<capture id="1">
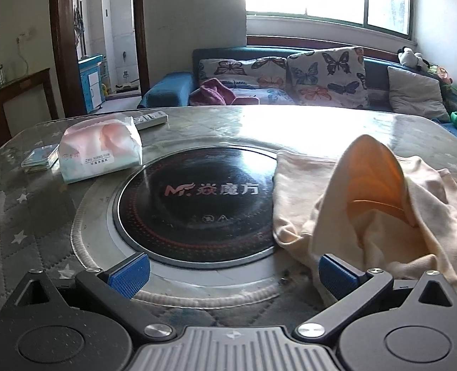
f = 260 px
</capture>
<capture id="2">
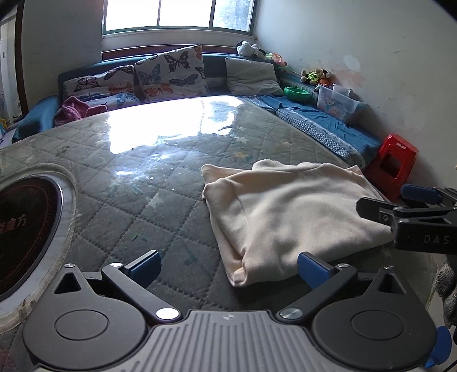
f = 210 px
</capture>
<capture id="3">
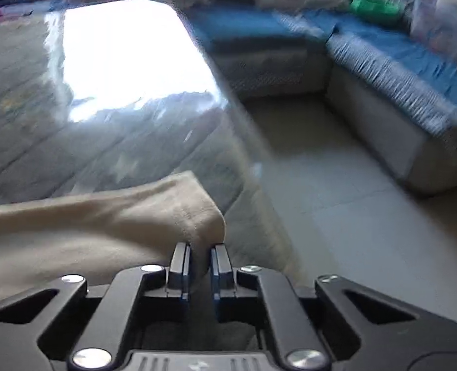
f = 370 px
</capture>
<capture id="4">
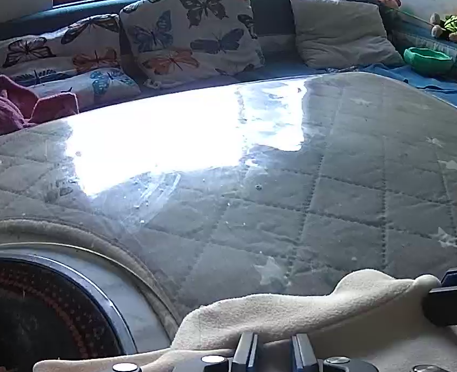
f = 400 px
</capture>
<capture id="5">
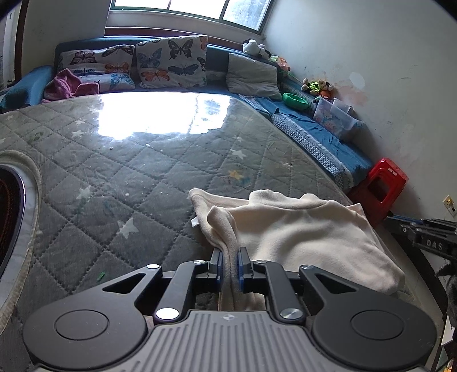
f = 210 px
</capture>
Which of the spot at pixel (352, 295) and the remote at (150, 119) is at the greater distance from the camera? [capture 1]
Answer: The remote at (150, 119)
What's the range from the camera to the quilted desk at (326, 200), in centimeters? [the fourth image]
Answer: 29.0 cm
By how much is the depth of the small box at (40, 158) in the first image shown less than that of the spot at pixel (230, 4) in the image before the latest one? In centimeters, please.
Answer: 137.9 cm
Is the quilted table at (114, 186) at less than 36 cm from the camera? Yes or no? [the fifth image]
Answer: Yes
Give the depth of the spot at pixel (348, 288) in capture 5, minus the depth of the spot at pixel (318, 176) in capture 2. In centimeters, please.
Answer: -21.8 cm
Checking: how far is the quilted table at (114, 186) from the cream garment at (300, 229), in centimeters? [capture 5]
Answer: 21.4 cm
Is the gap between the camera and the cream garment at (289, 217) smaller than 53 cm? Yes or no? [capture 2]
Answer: Yes
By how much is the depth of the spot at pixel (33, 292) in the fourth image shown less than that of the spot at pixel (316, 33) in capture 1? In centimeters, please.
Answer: 202.2 cm
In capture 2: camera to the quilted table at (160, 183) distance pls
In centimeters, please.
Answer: 27.2 cm
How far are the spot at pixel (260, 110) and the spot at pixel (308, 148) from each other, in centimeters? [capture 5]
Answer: 48.7 cm
